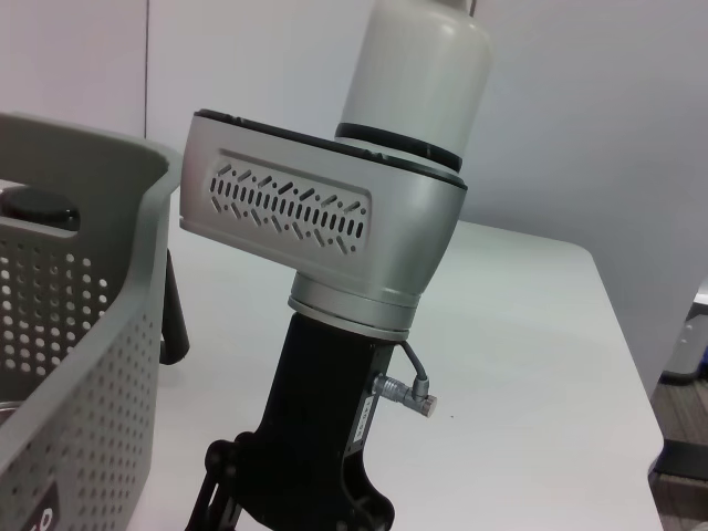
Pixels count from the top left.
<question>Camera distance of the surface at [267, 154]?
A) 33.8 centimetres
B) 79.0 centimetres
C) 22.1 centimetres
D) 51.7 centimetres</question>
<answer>C</answer>
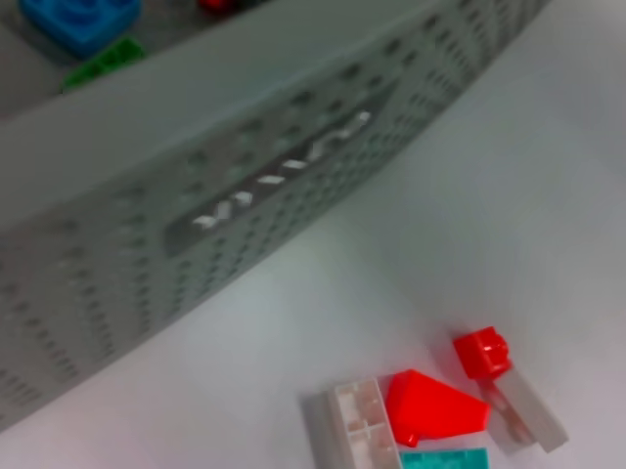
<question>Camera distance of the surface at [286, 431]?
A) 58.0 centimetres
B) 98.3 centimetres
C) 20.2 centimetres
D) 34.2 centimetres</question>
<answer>C</answer>
